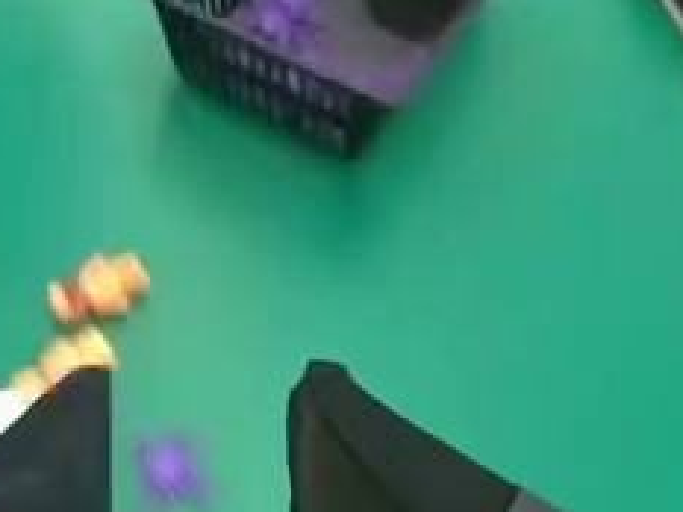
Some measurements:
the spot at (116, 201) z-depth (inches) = 14
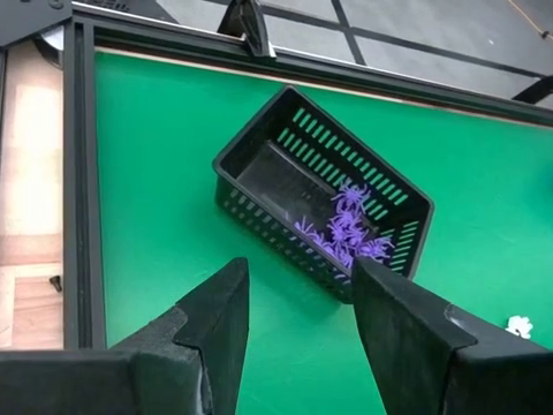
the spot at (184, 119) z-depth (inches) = 11
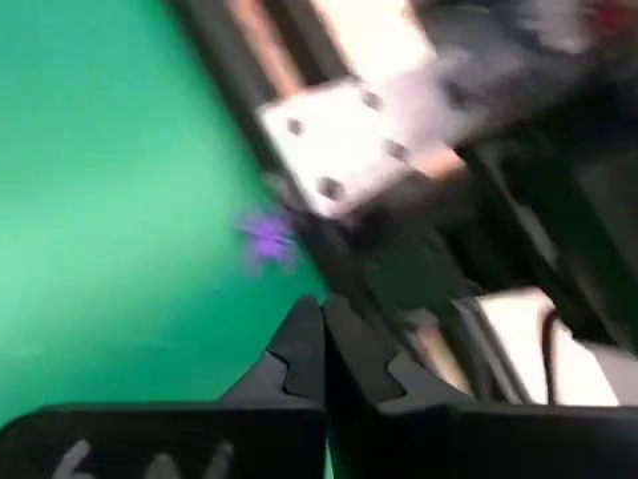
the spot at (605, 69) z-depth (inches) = 4
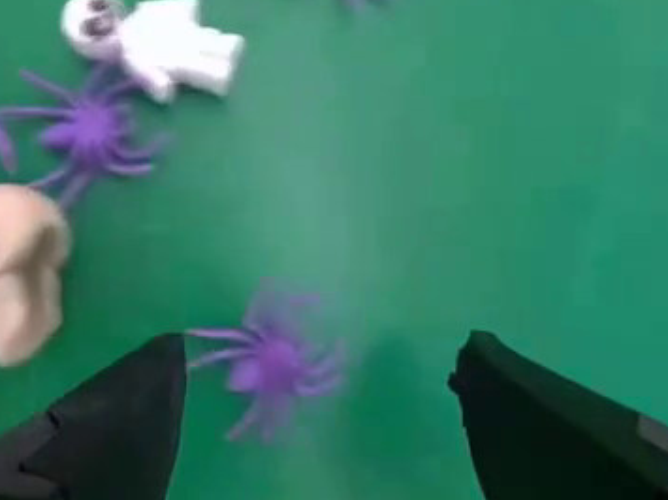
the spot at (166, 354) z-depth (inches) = 4
